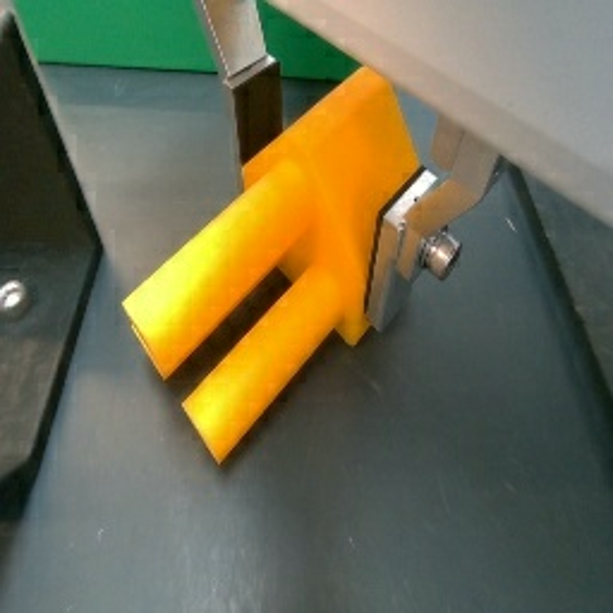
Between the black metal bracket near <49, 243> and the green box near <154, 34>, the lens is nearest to the black metal bracket.
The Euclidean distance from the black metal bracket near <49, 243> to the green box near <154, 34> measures 0.127 m.
